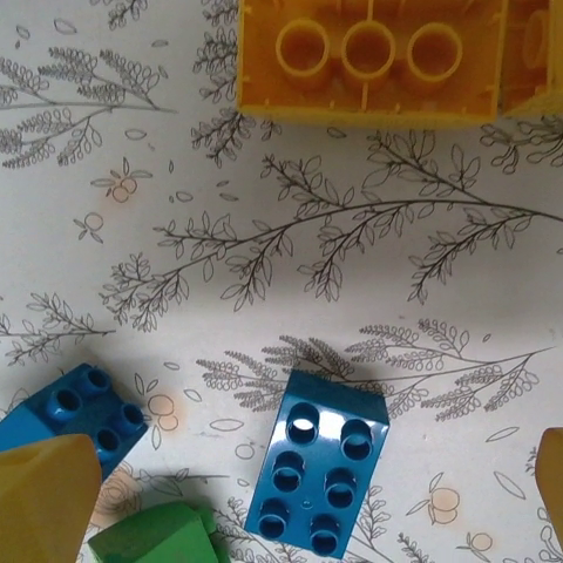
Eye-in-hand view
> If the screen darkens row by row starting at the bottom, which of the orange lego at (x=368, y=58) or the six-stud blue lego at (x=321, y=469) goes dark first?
The six-stud blue lego
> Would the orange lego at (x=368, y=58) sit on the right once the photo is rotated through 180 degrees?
No
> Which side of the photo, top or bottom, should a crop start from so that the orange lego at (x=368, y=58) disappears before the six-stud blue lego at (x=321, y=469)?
Top
